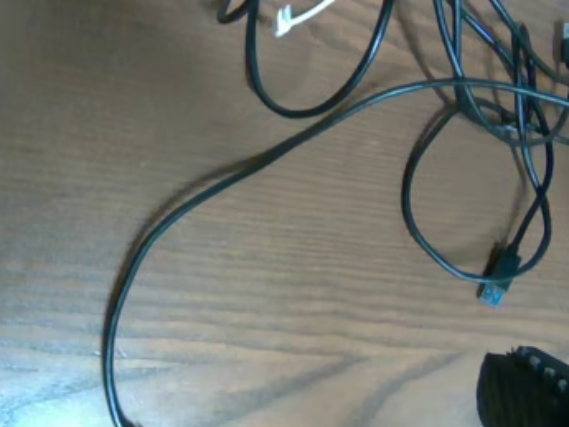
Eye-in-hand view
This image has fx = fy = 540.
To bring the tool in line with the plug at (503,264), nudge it right.
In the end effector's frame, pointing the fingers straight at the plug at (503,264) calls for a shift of 7.0 inches right and 5.2 inches down.
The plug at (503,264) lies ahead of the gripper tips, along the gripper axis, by 9.1 inches.
